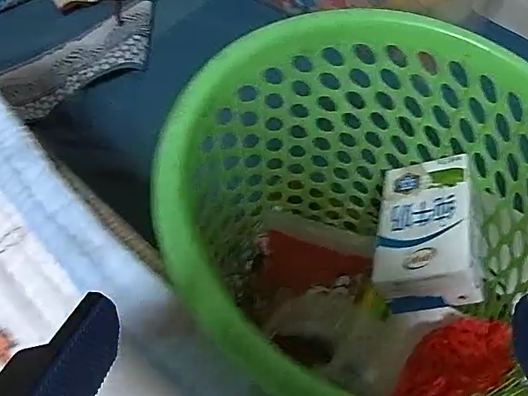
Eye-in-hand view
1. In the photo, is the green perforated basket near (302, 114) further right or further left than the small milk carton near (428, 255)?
Left
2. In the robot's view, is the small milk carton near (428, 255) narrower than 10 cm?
Yes
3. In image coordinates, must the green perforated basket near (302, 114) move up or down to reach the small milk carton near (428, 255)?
Down
